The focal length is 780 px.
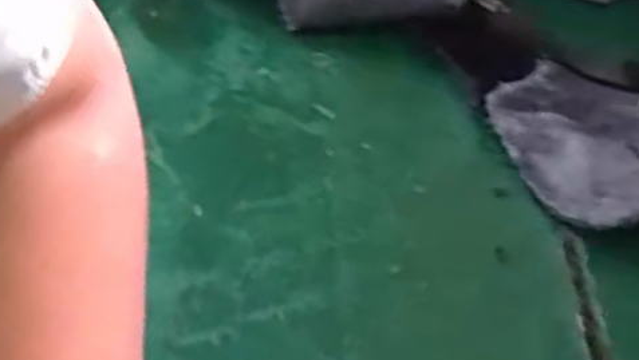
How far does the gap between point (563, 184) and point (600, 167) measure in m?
0.030

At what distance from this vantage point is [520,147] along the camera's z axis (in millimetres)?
678

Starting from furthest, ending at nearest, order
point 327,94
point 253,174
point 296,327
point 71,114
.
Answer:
1. point 327,94
2. point 253,174
3. point 296,327
4. point 71,114

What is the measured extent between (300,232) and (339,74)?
0.184 metres

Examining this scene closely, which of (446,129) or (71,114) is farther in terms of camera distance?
(446,129)

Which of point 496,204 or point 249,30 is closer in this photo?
point 496,204

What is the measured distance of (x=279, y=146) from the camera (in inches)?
27.03

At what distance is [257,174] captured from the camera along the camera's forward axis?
66.2 cm

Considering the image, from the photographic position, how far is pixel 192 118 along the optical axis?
0.704 m

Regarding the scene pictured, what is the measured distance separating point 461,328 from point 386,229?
96mm

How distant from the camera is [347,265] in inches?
24.30

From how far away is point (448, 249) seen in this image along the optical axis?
62.5cm

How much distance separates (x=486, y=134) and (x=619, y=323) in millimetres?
181

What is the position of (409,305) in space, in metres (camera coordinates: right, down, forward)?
(0.066, 0.094, 0.600)

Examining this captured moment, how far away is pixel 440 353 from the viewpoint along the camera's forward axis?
576 millimetres

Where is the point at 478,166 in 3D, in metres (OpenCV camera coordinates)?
(0.136, -0.012, 0.693)

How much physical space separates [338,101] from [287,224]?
0.485 feet

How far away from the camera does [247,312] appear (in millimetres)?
587

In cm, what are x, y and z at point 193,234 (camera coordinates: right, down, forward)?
(-10.0, 4.4, 61.6)

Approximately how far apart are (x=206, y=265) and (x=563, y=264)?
27.9cm

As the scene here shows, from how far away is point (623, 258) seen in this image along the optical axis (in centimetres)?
66.5

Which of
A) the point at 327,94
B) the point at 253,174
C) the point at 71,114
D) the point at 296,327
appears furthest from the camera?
the point at 327,94

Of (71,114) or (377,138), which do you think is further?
(377,138)
